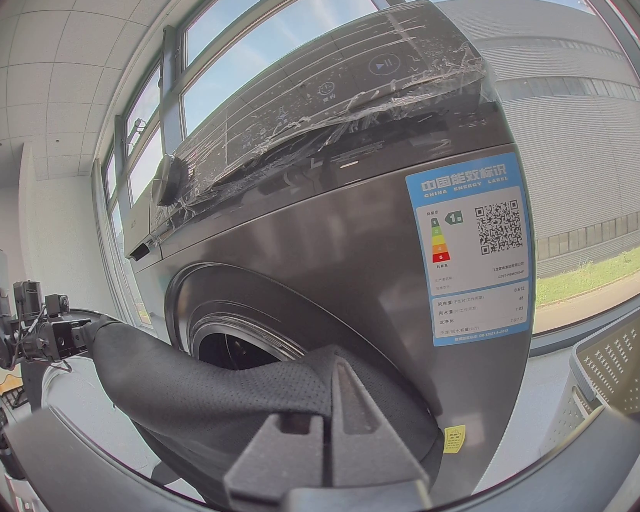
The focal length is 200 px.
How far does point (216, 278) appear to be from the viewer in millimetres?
202

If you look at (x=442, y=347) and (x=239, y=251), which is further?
(x=239, y=251)

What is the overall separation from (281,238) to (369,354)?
4.28 inches

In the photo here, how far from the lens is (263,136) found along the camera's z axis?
12.5cm

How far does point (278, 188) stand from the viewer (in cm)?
13.4

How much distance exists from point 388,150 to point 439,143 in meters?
0.03

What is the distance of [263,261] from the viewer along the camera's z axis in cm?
16.0

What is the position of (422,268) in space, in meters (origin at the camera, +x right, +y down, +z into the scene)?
(0.061, 0.008, 0.110)

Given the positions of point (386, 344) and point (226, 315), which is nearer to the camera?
point (386, 344)

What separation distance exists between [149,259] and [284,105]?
32.1cm

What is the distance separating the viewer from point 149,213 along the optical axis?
0.23 meters

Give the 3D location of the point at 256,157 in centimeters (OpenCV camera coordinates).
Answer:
(-4.4, -6.8, 12.7)

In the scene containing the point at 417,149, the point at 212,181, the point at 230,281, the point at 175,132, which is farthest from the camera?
the point at 175,132

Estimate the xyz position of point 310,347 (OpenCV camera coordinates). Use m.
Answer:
(-0.008, 0.082, 0.170)

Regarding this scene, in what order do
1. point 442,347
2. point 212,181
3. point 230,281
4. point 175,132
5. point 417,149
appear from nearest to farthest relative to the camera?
1. point 417,149
2. point 442,347
3. point 212,181
4. point 230,281
5. point 175,132

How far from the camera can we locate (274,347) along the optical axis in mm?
188

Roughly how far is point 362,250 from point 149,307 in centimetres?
45.5

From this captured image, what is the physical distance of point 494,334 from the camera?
9.9 cm

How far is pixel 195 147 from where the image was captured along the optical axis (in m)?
0.17

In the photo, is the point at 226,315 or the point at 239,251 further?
the point at 226,315

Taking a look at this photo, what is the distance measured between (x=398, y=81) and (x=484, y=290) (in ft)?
0.42

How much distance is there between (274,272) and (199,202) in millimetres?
99

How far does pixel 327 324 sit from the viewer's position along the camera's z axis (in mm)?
152
